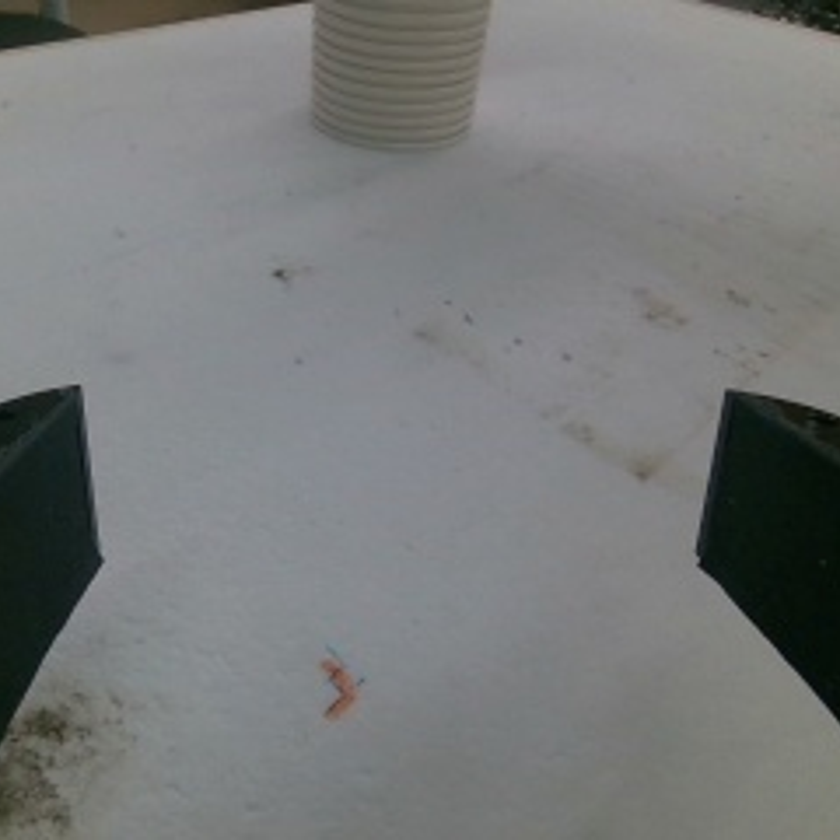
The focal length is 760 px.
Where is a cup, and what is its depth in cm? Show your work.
Location: (397, 47)
Edge pixels: (313, 75), (477, 75)
Apparent span = 477 - 313 = 164 px
True span ~ 6.8 cm
Distance from the camera = focal length * true span / apparent span = 760 * 6.8 / 164 = 31.5 cm
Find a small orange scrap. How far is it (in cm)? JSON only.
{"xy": [348, 687], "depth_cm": 13.5}
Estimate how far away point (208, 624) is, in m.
0.143
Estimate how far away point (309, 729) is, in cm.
12.9
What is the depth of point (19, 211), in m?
0.259
